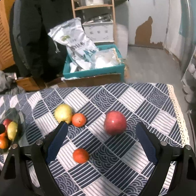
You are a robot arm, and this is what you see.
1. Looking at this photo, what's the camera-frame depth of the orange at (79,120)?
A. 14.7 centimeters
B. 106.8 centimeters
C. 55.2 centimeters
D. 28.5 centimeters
D
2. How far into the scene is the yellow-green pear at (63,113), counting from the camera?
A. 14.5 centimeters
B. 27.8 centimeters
B
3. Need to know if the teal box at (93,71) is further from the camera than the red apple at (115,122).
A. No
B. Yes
B
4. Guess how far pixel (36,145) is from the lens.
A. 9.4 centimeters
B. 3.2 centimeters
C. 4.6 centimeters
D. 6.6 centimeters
D
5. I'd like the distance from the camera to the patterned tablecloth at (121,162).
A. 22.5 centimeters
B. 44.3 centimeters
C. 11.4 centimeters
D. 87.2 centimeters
A
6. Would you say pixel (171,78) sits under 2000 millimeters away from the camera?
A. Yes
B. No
A
